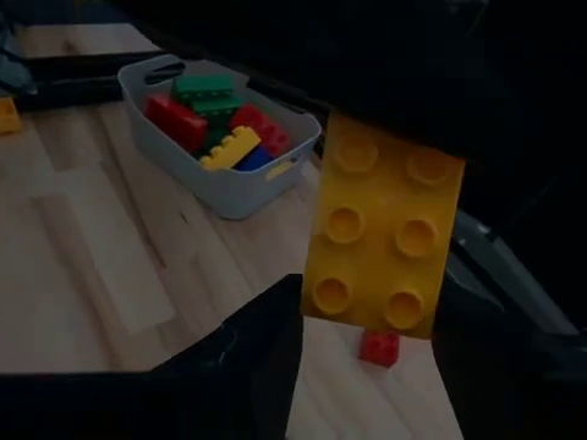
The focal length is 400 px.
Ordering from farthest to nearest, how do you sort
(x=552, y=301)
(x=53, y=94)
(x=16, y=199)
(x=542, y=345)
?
1. (x=552, y=301)
2. (x=53, y=94)
3. (x=16, y=199)
4. (x=542, y=345)

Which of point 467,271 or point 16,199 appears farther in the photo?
point 467,271

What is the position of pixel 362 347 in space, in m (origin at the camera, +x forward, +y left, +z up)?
(0.368, -0.065, -0.120)

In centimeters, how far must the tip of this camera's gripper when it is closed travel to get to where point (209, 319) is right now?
28.3

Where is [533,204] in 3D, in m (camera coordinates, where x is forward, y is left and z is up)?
(1.531, -0.979, 0.063)

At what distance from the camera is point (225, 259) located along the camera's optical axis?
16.07 inches

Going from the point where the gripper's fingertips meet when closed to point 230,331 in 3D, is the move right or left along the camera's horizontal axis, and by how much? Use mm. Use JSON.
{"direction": "left", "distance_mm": 32}

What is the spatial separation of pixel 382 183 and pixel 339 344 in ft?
1.028

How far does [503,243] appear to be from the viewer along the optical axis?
1719 mm

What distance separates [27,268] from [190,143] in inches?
7.48

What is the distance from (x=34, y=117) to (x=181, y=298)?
28.6cm

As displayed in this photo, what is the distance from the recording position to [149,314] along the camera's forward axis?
356 millimetres

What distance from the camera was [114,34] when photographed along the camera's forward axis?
0.614 meters

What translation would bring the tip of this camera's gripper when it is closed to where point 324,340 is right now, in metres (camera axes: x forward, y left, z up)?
(0.266, -0.009, -0.095)

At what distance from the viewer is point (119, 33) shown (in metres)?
0.620

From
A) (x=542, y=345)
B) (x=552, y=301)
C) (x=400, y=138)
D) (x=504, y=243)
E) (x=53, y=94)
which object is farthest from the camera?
(x=504, y=243)

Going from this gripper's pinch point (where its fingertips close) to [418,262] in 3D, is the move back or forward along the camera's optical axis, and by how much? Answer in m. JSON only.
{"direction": "back", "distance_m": 0.017}

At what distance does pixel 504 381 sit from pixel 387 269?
0.034m

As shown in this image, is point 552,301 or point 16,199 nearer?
point 16,199

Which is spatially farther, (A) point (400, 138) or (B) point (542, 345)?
(A) point (400, 138)

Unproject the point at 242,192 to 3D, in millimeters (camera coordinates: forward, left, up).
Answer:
(405, 49, 27)

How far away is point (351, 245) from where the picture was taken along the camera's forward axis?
0.299ft

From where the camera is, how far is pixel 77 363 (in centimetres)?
32.0

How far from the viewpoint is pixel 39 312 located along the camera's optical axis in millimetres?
339

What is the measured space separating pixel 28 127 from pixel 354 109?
499mm

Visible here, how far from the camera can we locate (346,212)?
9.0cm

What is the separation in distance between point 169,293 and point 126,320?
0.041 meters
